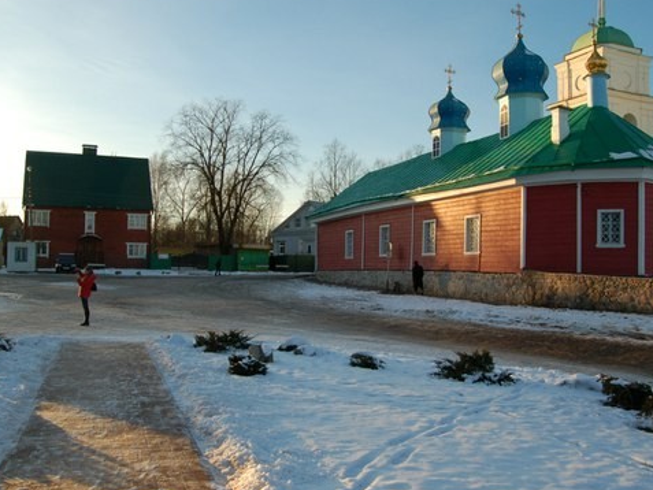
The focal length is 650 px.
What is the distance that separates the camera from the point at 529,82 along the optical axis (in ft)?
94.8

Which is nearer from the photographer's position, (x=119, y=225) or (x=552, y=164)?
(x=552, y=164)

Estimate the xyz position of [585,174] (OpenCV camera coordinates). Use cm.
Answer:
(841, -229, 2113)

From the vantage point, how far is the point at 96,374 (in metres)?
9.33

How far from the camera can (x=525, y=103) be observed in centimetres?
2879

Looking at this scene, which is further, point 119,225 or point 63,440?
point 119,225

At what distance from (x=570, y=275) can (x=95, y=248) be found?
152 ft

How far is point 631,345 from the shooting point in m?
13.8

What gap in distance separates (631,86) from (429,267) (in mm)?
19023

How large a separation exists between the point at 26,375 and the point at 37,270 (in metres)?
49.5

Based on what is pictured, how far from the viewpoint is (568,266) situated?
21292 millimetres

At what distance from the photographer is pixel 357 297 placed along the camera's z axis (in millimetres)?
26288

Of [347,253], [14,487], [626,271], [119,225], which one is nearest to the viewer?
[14,487]

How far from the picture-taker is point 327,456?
5501mm

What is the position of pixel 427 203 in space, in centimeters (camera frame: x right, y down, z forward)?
(433, -178, 2782)

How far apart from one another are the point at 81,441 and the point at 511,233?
1883 centimetres

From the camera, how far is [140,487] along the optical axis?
16.1 ft

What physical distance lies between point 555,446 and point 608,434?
2.75 ft

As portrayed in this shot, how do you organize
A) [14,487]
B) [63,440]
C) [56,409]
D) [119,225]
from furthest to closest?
[119,225] > [56,409] > [63,440] > [14,487]

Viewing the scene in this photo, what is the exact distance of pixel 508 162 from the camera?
78.1ft

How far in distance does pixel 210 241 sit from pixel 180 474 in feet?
230

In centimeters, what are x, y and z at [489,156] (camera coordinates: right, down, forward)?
(659, -357, 2635)
